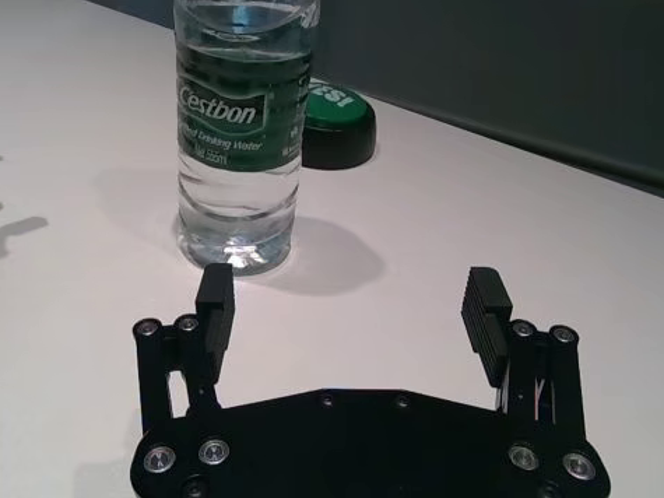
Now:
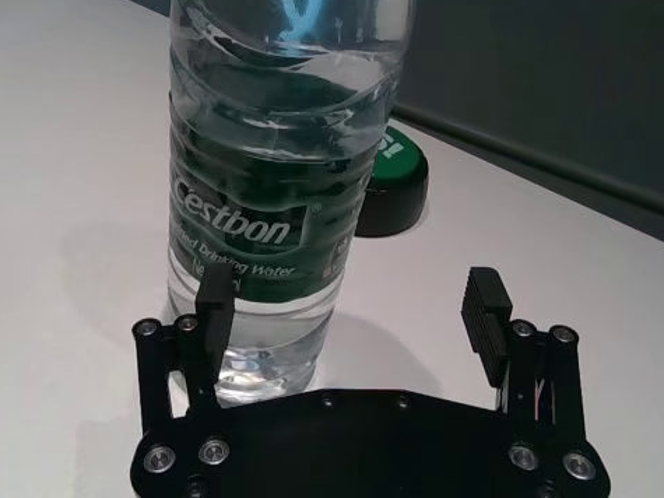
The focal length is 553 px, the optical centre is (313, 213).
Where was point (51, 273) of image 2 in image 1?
[88, 198]
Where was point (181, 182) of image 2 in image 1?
[184, 89]
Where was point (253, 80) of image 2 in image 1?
[225, 11]
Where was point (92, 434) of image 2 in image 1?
[131, 287]
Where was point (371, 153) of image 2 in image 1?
[304, 61]
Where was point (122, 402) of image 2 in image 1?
[149, 270]
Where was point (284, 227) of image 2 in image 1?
[251, 111]
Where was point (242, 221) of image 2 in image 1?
[224, 108]
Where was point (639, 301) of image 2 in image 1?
[545, 206]
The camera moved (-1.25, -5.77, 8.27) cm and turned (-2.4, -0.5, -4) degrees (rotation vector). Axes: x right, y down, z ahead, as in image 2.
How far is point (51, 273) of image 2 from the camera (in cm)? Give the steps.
In image 1: (88, 198)
Lens distortion: small
Without the rotation = (88, 198) rotated by (2.4, 0.5, 4) degrees = (95, 159)
Disparity in y = 159 - 273 = -114 px
Pixels from centre = 159 - 213 = -54 px
Depth = (focal length * move down - pixels from centre * move ahead) / disparity = (553 * (-5.77) - (-54) * 8.27) / (-114) = (-3190.81 - (-446.58)) / (-114) = -2744.23 / (-114) = 24.1 cm
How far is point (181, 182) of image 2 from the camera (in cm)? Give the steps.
In image 1: (184, 89)
Lens distortion: small
Without the rotation = (184, 89) rotated by (2.4, 0.5, 4) degrees = (198, 56)
Disparity in y = 56 - 182 = -126 px
Pixels from centre = 56 - 213 = -157 px
Depth = (focal length * move down - pixels from centre * move ahead) / disparity = (553 * (-5.77) - (-157) * 8.27) / (-126) = (-3190.81 - (-1298.39)) / (-126) = -1892.42 / (-126) = 15.0 cm
